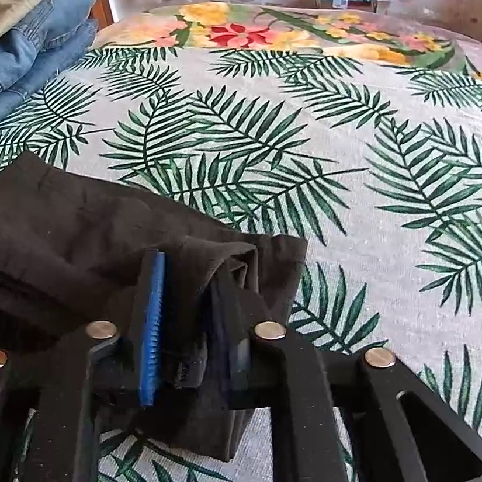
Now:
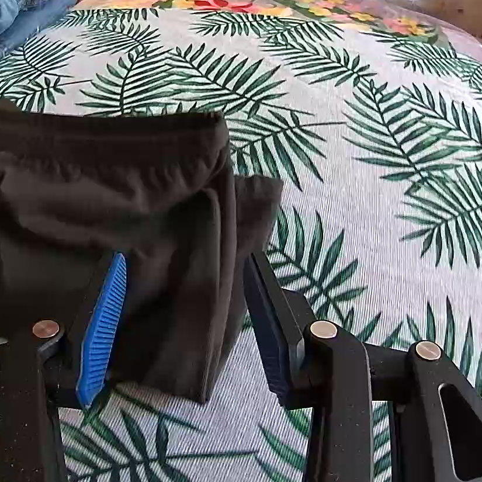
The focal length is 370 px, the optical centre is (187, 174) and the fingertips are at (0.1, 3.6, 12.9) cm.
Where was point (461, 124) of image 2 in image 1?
out of view
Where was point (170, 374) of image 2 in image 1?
[198, 437]
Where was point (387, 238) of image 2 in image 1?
[408, 290]
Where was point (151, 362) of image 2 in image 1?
[180, 426]
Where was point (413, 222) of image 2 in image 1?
[434, 271]
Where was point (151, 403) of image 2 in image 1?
[181, 456]
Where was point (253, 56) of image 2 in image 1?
[274, 99]
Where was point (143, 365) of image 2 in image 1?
[172, 429]
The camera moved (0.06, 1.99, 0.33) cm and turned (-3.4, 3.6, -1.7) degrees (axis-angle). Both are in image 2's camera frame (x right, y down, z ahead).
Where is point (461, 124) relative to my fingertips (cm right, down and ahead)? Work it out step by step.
Same point in image 1: out of view, so can't triangulate
Depth by eye ≈ 21.7 cm
Right of the camera ≈ 20.3 cm
Down from the camera ≈ -3.7 cm
From the fingertips = (right, down, depth) - fingertips = (20.3, -3.7, 21.7) - (0.1, 3.6, 12.9) = (20.2, -7.3, 8.8) cm
Would the fingertips close on that exact spot? no
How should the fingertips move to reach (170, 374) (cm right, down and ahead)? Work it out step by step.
Same point in image 1: (198, 437)
Lens distortion: too large to triangulate
Depth by eye ≈ 12.0 cm
Right of the camera ≈ -0.6 cm
Down from the camera ≈ 7.3 cm
From the fingertips = (right, down, depth) - fingertips = (-0.6, 7.3, 12.0) - (0.1, 3.6, 12.9) = (-0.7, 3.7, -0.9) cm
Would the fingertips close on that exact spot? no
